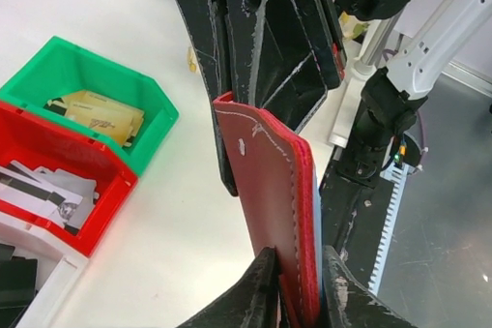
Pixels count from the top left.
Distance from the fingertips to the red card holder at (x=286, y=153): 4.8 cm.
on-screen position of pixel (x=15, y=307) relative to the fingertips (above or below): Below.
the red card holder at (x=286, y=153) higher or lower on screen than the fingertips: Higher.
